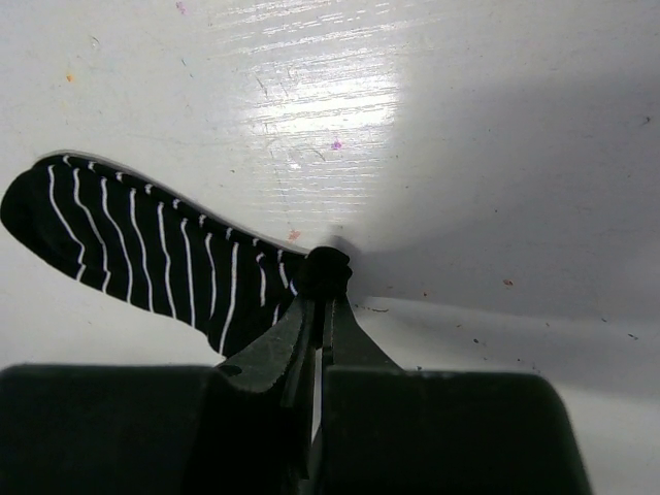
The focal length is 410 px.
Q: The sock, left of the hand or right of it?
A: left
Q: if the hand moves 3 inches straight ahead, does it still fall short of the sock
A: no
